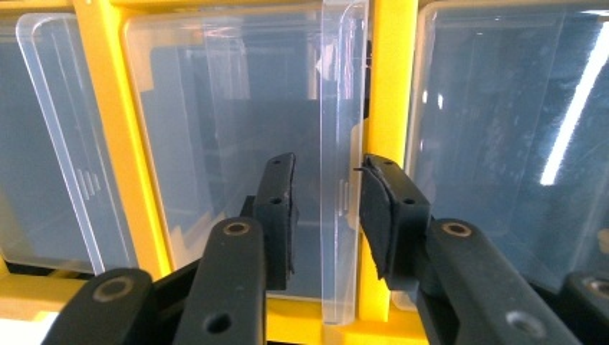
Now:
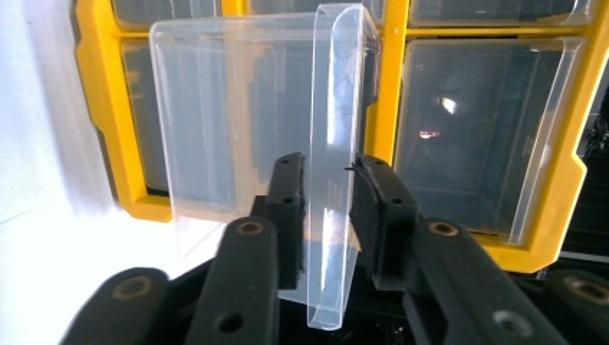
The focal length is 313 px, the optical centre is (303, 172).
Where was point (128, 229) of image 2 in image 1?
out of view
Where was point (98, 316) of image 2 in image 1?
on the gripper
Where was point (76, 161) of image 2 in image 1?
out of view
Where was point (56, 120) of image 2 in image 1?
out of view
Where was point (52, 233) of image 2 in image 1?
out of view
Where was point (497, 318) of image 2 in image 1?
on the gripper
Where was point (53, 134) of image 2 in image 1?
out of view
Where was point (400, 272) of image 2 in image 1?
on the gripper
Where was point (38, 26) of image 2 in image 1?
out of view
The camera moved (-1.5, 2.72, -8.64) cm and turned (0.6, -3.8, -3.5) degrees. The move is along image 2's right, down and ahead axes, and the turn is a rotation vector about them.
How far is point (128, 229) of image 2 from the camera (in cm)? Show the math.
In image 1: out of view, so can't triangulate
Estimated depth ≈ 27.1 cm
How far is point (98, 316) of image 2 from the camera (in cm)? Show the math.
In image 1: it moves with the camera, so can't triangulate
Estimated depth ≈ 5.1 cm
